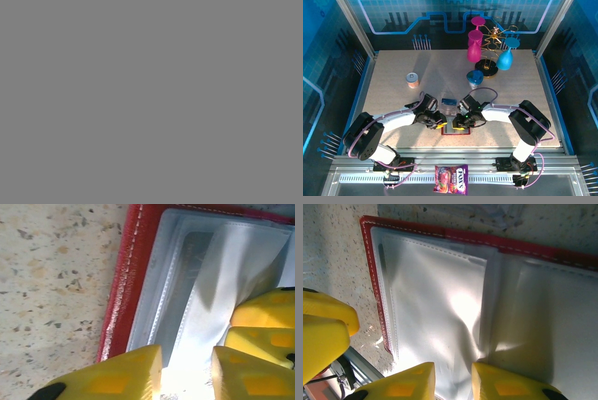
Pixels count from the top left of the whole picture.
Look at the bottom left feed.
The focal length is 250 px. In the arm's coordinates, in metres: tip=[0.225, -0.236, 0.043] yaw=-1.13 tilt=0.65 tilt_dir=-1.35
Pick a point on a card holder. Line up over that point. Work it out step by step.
Card holder: pixel (130, 261)
Spot straight below the gripper: (153, 320)
Gap right in the image ≈ -0.005 m
Gap up in the image ≈ 0.032 m
Image right, in the arm's axes = (cos(yaw), sin(yaw)) = (cos(-1.13), sin(-1.13)) = (0.427, -0.904)
Image up, in the arm's axes = (-sin(yaw), cos(yaw)) = (0.904, 0.427)
Move = gap right × image right + gap up × image up = -0.005 × (0.427, -0.904) + 0.032 × (0.904, 0.427) = (0.027, 0.018) m
Goal = tip + move = (0.225, -0.236) + (0.027, 0.018) = (0.252, -0.218) m
Distance to move = √(0.027² + 0.018²) = 0.032 m
Lined up already (within 0.02 m)? 0.032 ≥ 0.02, so no
